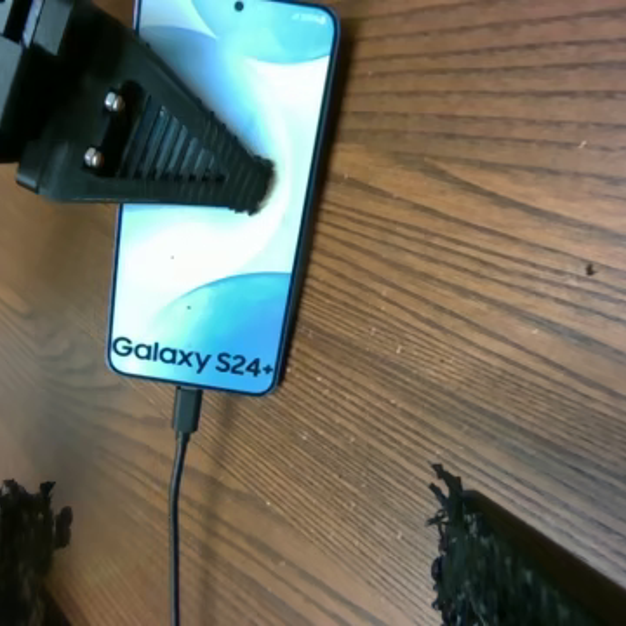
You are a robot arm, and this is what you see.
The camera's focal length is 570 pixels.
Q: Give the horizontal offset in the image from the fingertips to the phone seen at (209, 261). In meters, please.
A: The off-center distance of the phone seen at (209, 261) from the gripper centerline is 0.019 meters left.
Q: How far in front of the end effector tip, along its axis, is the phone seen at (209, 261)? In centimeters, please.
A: The approach-axis offset between the TCP and the phone seen at (209, 261) is 14.8 centimeters.
